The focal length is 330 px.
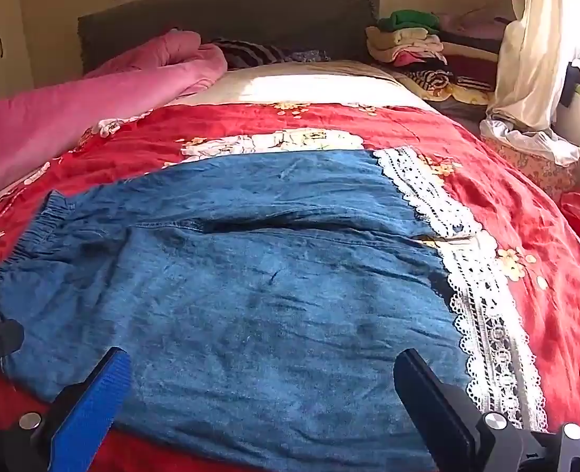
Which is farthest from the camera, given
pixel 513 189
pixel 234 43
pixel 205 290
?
pixel 234 43

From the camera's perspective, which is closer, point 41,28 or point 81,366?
point 81,366

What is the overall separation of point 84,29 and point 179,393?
2.730 metres

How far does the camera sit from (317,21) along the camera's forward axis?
1.772m

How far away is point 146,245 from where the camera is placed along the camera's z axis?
27.2 cm

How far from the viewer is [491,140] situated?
1.286 metres

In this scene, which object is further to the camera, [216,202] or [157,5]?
[157,5]

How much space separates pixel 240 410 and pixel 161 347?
74 mm

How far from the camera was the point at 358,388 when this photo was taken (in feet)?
0.605

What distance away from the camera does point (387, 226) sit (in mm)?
300

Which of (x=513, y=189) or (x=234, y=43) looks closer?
(x=513, y=189)

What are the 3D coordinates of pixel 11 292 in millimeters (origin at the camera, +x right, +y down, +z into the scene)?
(-257, 47, 214)

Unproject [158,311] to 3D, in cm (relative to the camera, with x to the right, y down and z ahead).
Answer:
(-10.1, 5.7, 22.9)

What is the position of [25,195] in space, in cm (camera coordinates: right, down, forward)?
(-44.7, -8.0, 41.3)

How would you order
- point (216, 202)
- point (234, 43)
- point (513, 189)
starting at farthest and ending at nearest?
point (234, 43) > point (513, 189) > point (216, 202)

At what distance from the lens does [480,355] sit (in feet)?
0.647

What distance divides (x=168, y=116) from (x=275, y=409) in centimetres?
69.0

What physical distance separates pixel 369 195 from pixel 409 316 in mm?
180

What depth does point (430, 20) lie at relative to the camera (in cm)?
144.4

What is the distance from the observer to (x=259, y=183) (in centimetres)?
39.0

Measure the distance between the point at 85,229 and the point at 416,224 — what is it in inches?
13.75

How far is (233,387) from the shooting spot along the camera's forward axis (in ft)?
0.600

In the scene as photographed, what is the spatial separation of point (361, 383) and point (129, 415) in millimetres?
152
